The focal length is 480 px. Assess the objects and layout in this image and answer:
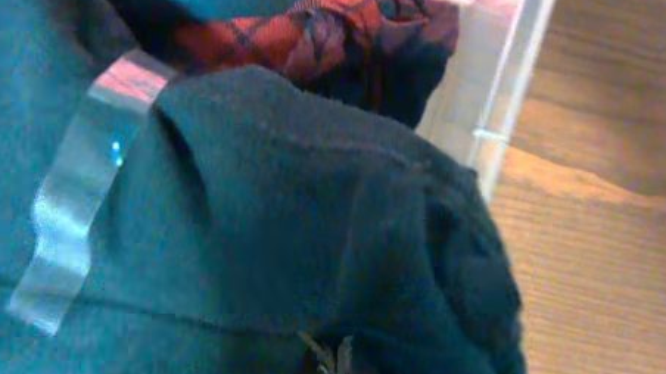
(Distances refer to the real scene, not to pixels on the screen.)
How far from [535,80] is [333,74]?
157 mm

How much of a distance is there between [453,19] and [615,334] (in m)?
0.226

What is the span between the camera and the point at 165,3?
0.455 ft

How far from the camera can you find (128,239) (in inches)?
4.01

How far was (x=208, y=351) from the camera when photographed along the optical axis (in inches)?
4.11

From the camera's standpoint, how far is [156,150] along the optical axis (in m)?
0.102

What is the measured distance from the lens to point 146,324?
10.5 centimetres

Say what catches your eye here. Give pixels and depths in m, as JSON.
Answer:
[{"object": "red plaid garment", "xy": [282, 11], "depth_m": 0.140}, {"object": "dark teal garment", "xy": [237, 202], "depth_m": 0.101}]

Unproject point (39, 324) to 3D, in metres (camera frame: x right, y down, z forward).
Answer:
(-0.065, 0.031, 0.105)

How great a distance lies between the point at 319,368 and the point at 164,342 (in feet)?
0.143

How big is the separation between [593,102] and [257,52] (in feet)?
0.662

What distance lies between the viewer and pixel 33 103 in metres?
0.104

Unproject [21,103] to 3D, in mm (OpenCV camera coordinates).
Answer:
(-68, -18, 104)

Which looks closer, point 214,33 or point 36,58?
point 36,58

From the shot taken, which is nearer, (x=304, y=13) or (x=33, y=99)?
(x=33, y=99)

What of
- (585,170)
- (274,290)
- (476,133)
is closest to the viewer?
(274,290)

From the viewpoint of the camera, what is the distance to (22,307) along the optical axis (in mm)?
105

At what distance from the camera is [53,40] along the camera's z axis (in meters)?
0.106
